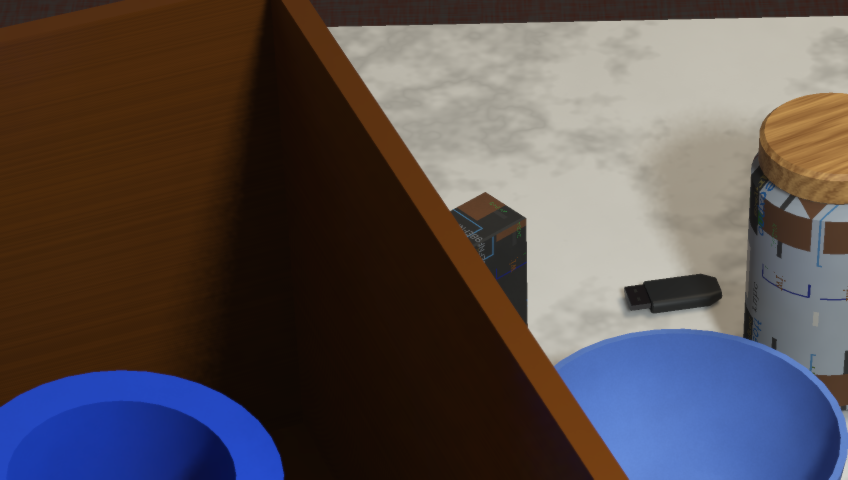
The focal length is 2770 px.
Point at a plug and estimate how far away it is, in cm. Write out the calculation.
Location: (674, 293)
Endpoints: (626, 300), (719, 287)
Apparent span = sqrt((719 - 626)**2 + (300 - 287)**2) = 94 px
True span ~ 4.2 cm
Depth = focal length * true span / apparent span = 2770 * 4.2 / 94 = 123.8 cm
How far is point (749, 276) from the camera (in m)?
1.148
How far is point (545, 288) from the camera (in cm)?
123.9
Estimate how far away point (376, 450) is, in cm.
105.4
